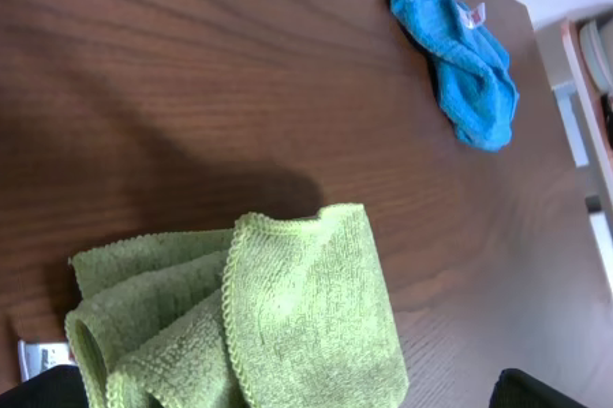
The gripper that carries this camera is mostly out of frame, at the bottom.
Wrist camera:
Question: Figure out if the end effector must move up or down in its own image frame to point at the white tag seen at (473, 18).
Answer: up

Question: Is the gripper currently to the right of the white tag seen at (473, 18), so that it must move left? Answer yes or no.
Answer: no

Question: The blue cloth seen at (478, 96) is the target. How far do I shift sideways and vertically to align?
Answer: right 18.6 centimeters, up 0.4 centimeters

